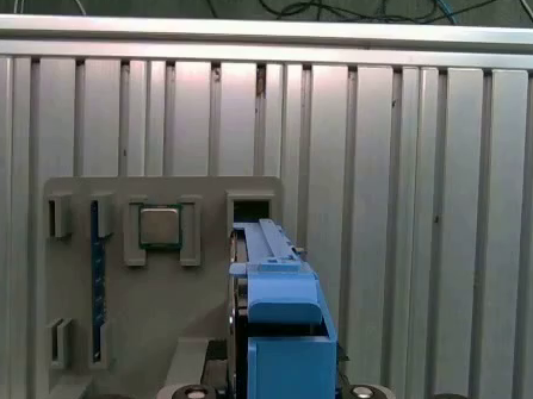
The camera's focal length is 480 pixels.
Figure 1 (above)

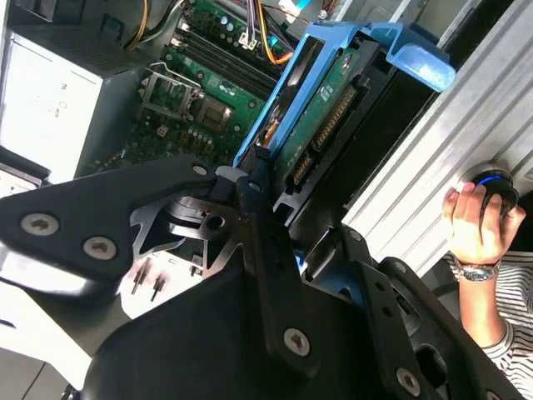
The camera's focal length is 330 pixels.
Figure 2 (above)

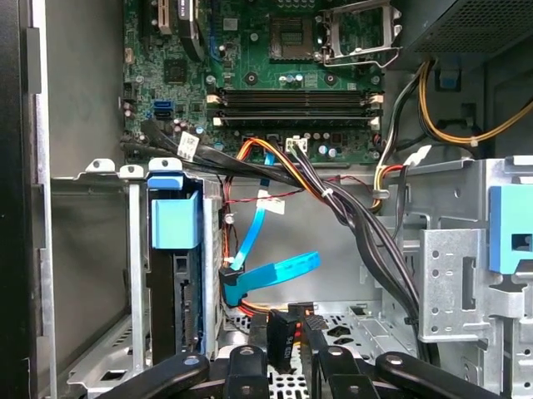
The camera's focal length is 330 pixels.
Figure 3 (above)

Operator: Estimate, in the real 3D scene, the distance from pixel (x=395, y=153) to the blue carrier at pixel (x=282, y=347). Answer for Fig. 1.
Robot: 13.5 inches
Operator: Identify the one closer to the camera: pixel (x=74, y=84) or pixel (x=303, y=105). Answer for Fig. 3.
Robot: pixel (x=74, y=84)
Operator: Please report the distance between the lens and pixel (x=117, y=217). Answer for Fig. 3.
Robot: 11.9 inches
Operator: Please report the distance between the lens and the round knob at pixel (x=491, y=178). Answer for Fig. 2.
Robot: 18.4 inches
